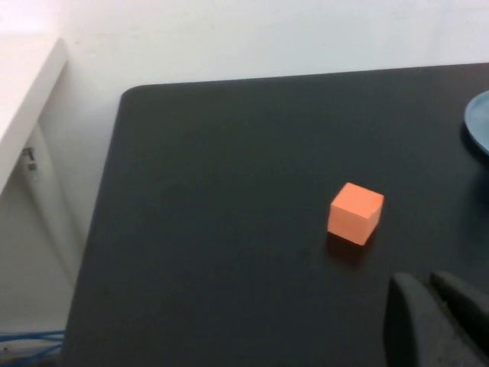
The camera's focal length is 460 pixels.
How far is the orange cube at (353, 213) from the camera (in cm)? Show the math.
Physical span ≈ 5.0 cm
Edges: (344, 238), (364, 188)
Span in pixels = √((364 − 344)² + (238 − 188)²) = 54 px
Distance from the camera = focal length × physical span ÷ span in pixels = 460 × 5.0 ÷ 54 = 42.6 cm
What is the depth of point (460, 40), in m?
0.663
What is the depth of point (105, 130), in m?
0.717
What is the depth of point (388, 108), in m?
0.599
